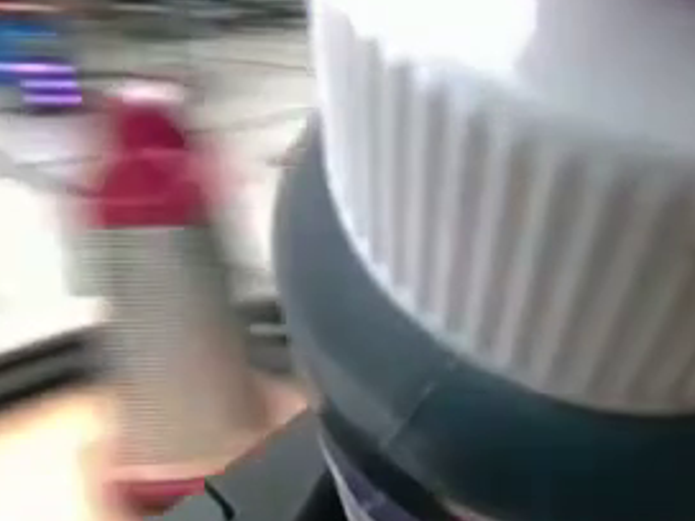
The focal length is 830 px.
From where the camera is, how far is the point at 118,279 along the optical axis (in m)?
0.492

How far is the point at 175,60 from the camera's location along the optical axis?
5749 mm

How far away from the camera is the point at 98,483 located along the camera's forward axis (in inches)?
22.31

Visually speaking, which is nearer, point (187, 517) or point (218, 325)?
point (187, 517)

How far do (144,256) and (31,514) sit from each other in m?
0.192

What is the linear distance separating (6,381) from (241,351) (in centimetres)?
26.6

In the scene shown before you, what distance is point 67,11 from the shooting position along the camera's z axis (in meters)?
5.435

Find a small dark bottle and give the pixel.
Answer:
[637, 205]

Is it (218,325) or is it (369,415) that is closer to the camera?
(369,415)

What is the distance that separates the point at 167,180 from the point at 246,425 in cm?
16.4

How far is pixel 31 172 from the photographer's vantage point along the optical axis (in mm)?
4812

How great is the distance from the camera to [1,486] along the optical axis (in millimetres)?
575

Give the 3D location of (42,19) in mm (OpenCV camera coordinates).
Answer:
(-1889, -1507, 5407)

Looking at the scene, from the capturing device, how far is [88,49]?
556.2cm

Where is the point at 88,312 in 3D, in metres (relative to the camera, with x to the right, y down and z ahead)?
(-0.247, 0.051, 0.828)

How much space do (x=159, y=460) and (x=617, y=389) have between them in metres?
0.507

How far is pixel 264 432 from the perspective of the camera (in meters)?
0.548
